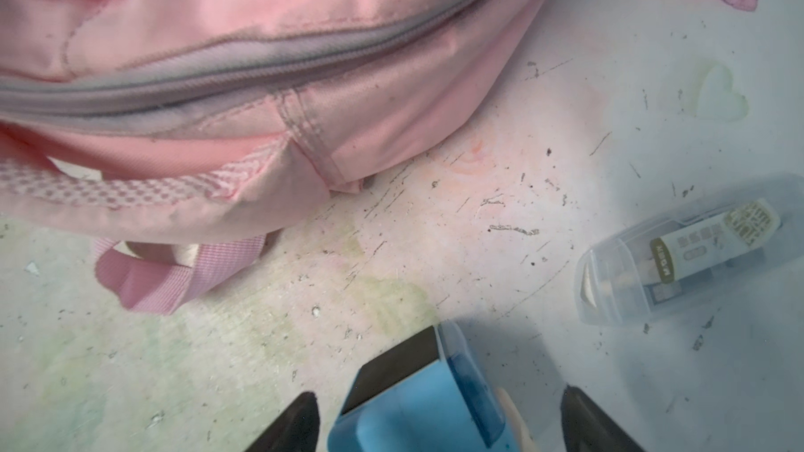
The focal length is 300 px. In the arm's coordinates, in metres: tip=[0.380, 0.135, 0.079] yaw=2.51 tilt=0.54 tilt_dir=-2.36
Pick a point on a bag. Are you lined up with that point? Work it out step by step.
Bag: at (238, 81)
Where the gripper would land: (419, 344)
Offset right in the image: about -0.058 m
Offset up in the image: about 0.093 m
Image right, in the arm's axes = (cos(yaw), sin(yaw)) = (cos(2.51), sin(2.51)) = (-0.807, 0.590)
Image up, in the arm's axes = (-sin(yaw), cos(yaw)) = (-0.590, -0.807)
Move = offset right * image right + offset up * image up = -0.058 * (-0.807, 0.590) + 0.093 * (-0.590, -0.807) = (-0.008, -0.109) m
Target = tip + move = (0.380, 0.135) + (-0.008, -0.109) = (0.372, 0.026) m
Length of the move = sqrt((-0.008)^2 + (-0.109)^2) = 0.109 m
Lined up (within 0.02 m)? 0.109 >= 0.02, so no
